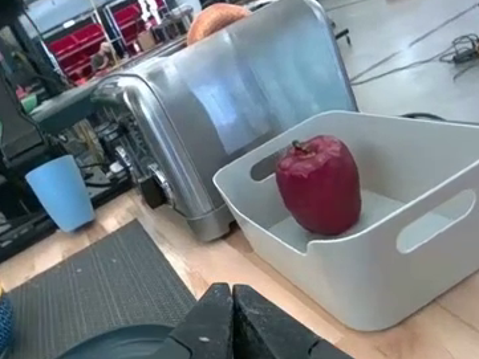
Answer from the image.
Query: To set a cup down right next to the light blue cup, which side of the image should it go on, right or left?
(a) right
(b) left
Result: b
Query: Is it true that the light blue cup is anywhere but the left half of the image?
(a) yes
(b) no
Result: b
